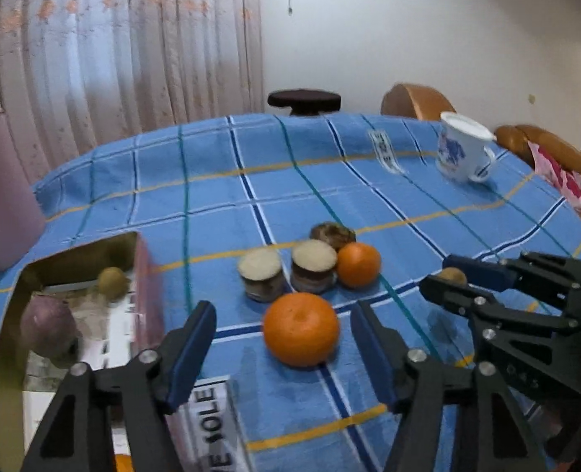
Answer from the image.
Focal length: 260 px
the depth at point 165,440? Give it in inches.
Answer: Approximately 1.6 inches.
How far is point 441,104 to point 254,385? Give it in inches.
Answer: Approximately 59.6 inches.
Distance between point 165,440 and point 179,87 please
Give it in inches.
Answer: Approximately 62.0 inches.
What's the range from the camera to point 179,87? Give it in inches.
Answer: Approximately 46.7 inches.
